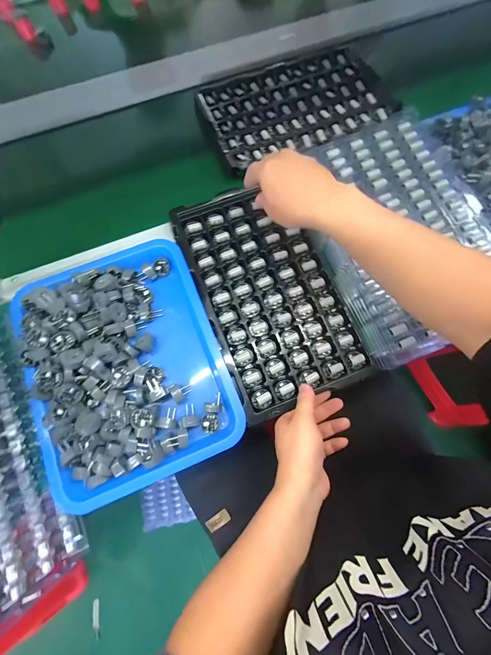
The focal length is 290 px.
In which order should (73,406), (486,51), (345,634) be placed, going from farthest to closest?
1. (486,51)
2. (73,406)
3. (345,634)

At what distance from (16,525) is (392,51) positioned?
1662 millimetres

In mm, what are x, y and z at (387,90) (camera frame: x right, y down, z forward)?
(577, -966, 1161)

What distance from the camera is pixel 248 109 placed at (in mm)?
544

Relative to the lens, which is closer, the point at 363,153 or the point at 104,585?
the point at 363,153

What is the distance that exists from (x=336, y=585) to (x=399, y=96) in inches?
60.59

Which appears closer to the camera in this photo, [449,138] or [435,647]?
[435,647]

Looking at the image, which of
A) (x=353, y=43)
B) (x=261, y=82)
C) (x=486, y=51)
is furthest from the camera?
(x=353, y=43)

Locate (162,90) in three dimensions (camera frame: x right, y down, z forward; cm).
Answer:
(-20.3, -58.0, 70.7)

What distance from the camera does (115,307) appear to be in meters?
0.429

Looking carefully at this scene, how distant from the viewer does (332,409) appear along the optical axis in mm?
412

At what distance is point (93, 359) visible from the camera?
15.58 inches

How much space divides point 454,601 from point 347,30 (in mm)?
1678

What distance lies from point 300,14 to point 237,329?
156.2 centimetres

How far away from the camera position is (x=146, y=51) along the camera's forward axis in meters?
1.017

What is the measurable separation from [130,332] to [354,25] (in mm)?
1480

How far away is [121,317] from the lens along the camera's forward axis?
0.433m

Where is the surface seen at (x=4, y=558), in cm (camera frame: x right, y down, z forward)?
(-24.1, 23.1, 29.8)

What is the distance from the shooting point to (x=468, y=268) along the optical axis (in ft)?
0.932

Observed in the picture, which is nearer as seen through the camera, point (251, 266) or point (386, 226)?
point (386, 226)

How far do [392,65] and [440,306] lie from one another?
4.313ft

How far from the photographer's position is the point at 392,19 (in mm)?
998

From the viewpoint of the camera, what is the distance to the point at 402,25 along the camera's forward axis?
3.248ft
